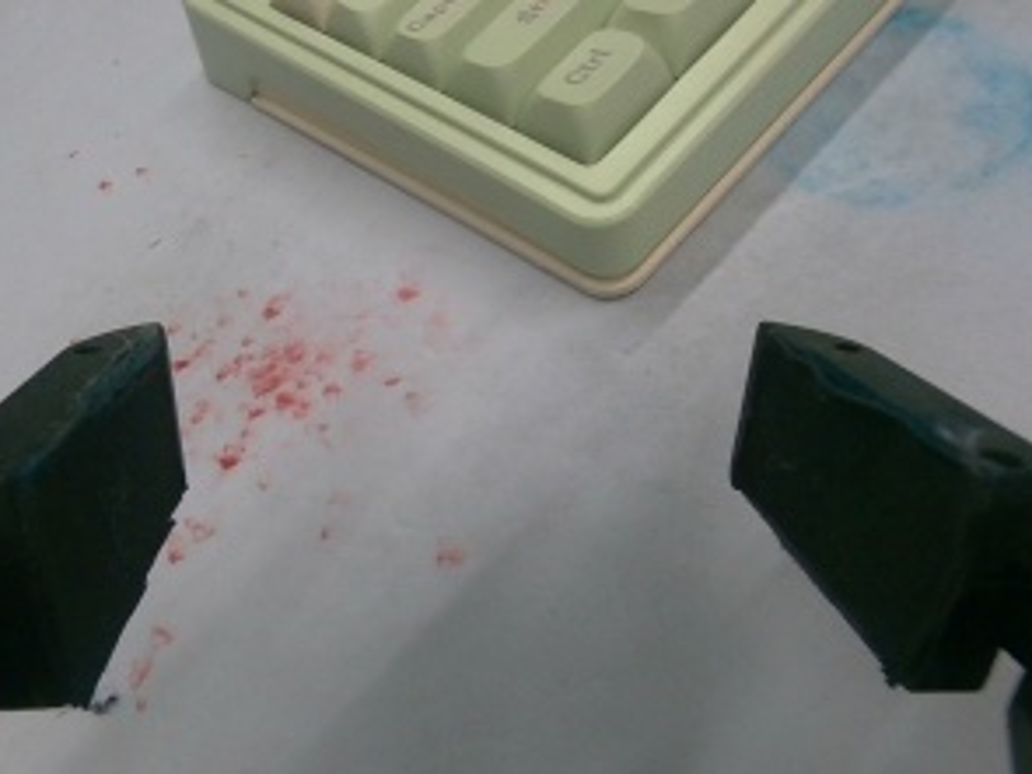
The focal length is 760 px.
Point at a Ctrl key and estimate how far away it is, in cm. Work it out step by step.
Pixel: (603, 85)
Edge pixels: (548, 145), (643, 43)
Apparent size = √((643 - 548)² + (145 - 43)²) = 139 px
Actual size ≈ 2.3 cm
Depth = focal length × actual size / apparent size = 760 × 2.3 / 139 = 12.6 cm
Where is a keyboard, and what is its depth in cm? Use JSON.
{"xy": [571, 117], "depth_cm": 12.8}
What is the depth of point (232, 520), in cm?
14.8
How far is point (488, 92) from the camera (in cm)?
13.8
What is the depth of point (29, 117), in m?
0.24
